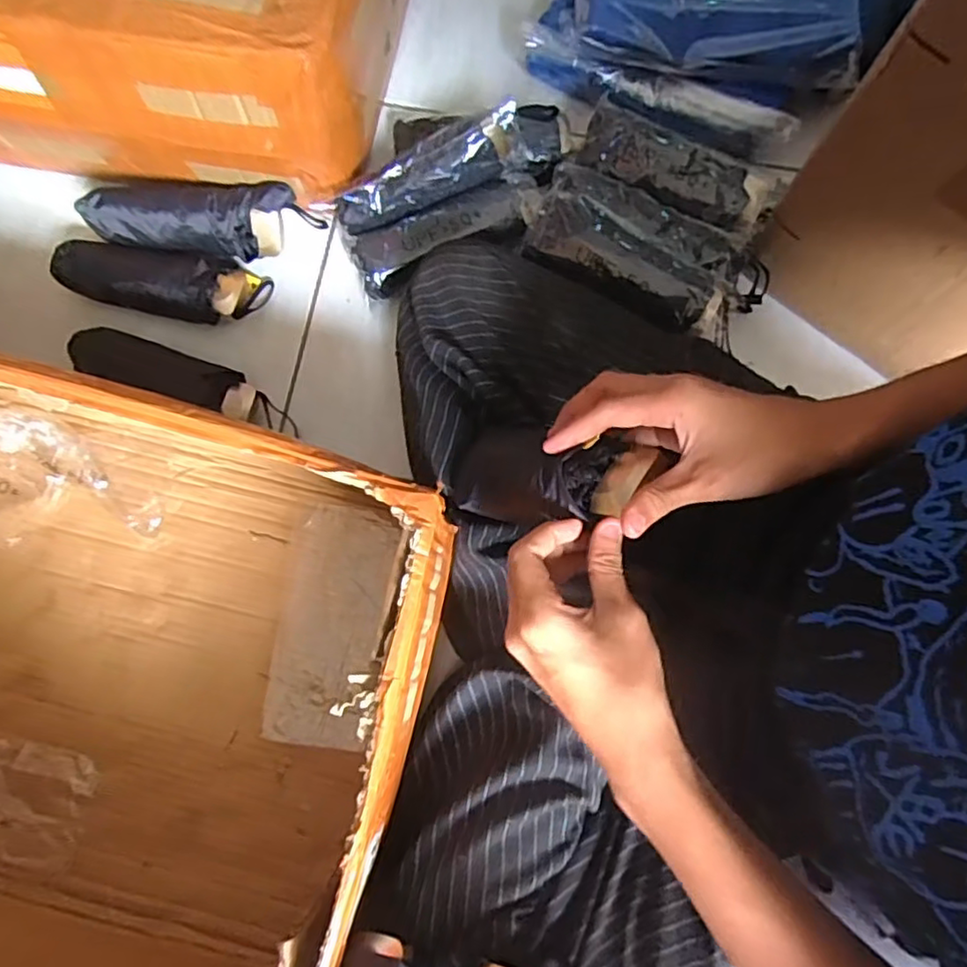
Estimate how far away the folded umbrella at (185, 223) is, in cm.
60.0
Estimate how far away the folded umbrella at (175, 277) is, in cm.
59.5
